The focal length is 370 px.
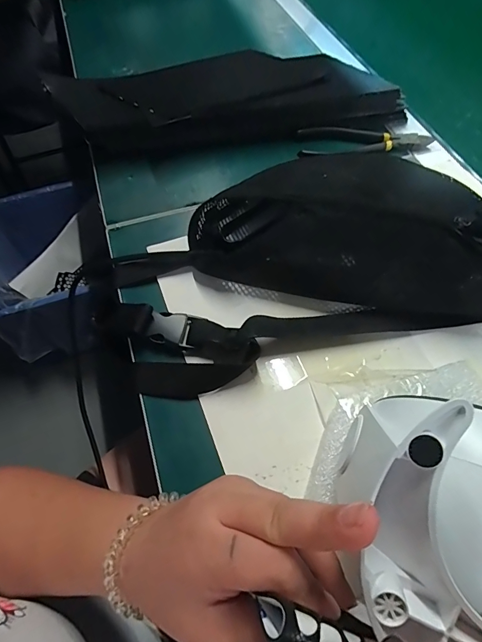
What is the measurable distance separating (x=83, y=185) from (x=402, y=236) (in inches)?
42.16

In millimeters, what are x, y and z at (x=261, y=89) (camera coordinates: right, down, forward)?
(23, -261, 423)

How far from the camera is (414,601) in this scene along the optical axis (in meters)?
0.136

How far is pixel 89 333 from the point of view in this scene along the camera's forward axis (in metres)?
0.985

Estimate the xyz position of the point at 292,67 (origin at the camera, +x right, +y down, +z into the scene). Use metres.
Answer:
(0.060, -0.298, 0.441)

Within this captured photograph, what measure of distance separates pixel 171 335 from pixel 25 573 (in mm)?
179

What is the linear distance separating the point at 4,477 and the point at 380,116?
51.8cm

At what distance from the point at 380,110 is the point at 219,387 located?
0.374m

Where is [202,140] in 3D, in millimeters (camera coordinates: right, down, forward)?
(-43, -200, 416)

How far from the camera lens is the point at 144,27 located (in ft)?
2.284

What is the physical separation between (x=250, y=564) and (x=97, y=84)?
0.497 m

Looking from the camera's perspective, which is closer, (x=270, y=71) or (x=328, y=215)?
(x=328, y=215)

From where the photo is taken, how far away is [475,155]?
0.426 m

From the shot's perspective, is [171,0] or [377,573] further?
[171,0]

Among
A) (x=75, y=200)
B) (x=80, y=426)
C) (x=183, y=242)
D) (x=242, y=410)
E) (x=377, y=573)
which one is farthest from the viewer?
(x=75, y=200)

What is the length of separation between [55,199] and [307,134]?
96.9 cm

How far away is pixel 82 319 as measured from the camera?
944mm

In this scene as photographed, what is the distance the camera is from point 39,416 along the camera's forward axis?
1.008 m

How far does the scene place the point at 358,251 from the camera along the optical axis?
300 millimetres

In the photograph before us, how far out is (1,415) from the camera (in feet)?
3.291

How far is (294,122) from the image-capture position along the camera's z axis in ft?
1.394

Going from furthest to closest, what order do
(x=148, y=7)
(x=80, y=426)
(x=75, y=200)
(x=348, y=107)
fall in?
1. (x=75, y=200)
2. (x=80, y=426)
3. (x=148, y=7)
4. (x=348, y=107)
